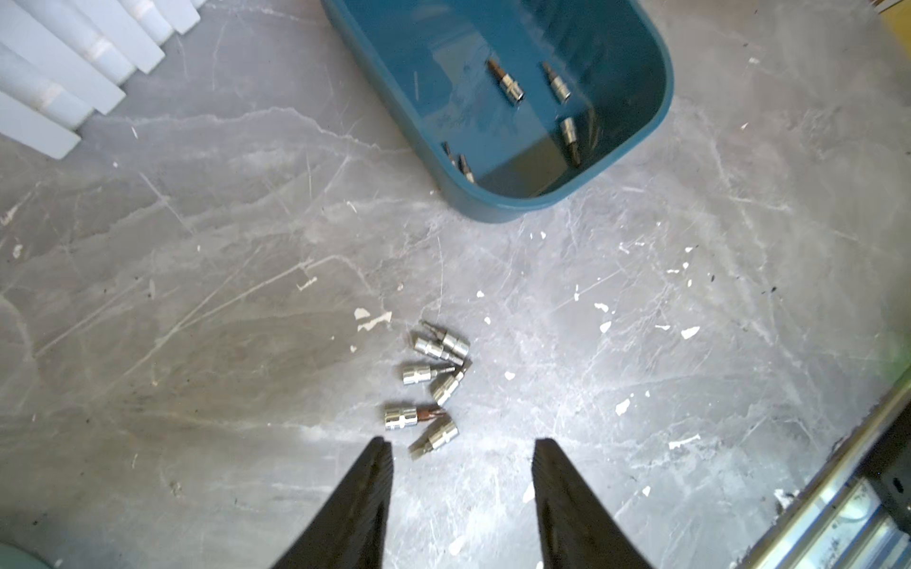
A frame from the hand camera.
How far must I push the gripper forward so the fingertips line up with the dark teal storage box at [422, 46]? The dark teal storage box at [422, 46] is 23 centimeters ahead.
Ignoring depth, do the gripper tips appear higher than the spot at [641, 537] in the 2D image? Yes.
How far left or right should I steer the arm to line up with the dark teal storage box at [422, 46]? Close to 3 centimeters left.
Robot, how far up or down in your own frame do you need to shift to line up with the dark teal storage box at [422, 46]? Just 13 centimeters up.
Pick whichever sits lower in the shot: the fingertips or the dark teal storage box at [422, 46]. The fingertips are lower in the shot.
